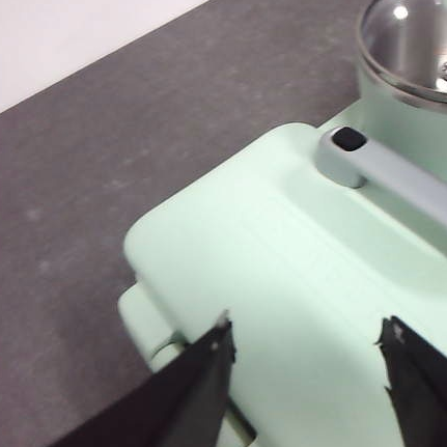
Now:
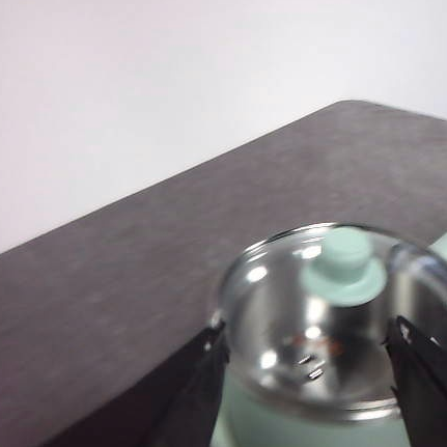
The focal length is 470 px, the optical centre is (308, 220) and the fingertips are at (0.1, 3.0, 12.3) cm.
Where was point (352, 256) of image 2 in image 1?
out of view
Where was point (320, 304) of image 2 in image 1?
out of view
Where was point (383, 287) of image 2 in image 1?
out of view
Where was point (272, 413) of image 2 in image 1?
[419, 108]
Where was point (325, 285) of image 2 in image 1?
out of view
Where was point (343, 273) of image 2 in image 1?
out of view
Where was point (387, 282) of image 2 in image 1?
out of view
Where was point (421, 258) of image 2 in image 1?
out of view
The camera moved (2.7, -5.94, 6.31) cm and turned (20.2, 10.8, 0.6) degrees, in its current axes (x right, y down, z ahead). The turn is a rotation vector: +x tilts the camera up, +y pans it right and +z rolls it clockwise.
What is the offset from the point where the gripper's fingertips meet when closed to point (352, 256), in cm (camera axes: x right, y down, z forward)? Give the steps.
Match in image 1: out of view, so can't triangulate
Depth ≈ 26.7 cm
Right of the camera = (x - centre x) · depth / focal length = (352 - 308) · 26.7 / 470 = 2.5 cm
Down from the camera = (y - centre y) · depth / focal length = (256 - 220) · 26.7 / 470 = 2.0 cm
From the fingertips = (right, down, depth) - fingertips = (2.5, 2.0, 26.7) - (0.1, 3.0, 12.3) = (2.4, -1.0, 14.4) cm
If I closed now, would that point be between the fingertips? no
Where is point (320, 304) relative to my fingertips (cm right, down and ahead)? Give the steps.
Match in image 1: out of view, so can't triangulate
Depth ≈ 27.4 cm
Right of the camera = (x - centre x) · depth / focal length = (320 - 308) · 27.4 / 470 = 0.7 cm
Down from the camera = (y - centre y) · depth / focal length = (304 - 220) · 27.4 / 470 = 4.9 cm
From the fingertips = (right, down, depth) - fingertips = (0.7, 4.9, 27.4) - (0.1, 3.0, 12.3) = (0.6, 1.9, 15.1) cm
If I closed now, would that point be between the fingertips? no
